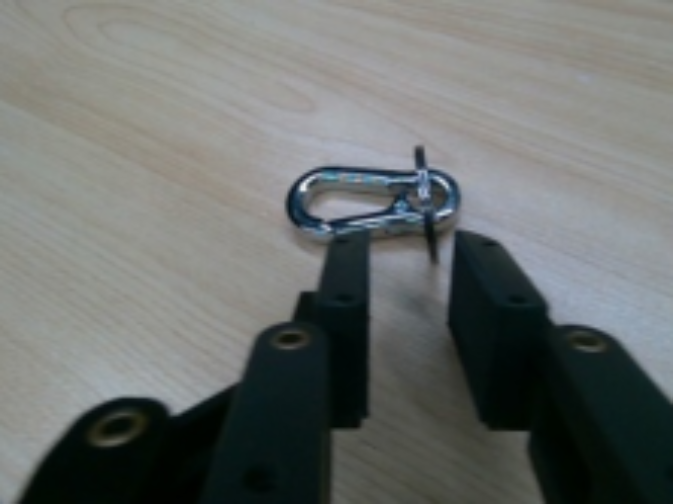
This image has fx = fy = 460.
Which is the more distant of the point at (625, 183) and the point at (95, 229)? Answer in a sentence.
Of the point at (625, 183) and the point at (95, 229), the one sitting further away is the point at (95, 229).

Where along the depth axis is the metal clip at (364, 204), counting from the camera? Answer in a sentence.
Relative to the camera, the metal clip at (364, 204) sits at a depth of 13.3 centimetres.

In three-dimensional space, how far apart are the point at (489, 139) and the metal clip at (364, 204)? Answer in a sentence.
The point at (489, 139) and the metal clip at (364, 204) sit about 4.3 centimetres from each other.

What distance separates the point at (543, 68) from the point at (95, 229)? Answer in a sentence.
The vector from the point at (543, 68) to the point at (95, 229) has a length of 15.0 centimetres.

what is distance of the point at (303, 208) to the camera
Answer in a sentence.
From where the picture was taken, the point at (303, 208) is about 13.3 centimetres away.

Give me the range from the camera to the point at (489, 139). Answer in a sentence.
Along the camera's viewing axis, the point at (489, 139) is 13.5 centimetres out.

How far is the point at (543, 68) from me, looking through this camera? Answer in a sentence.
Measured from the camera, the point at (543, 68) is 14.3 centimetres away.

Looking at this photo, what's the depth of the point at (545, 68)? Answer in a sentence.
From the look of it, the point at (545, 68) is 14.3 centimetres from the camera.

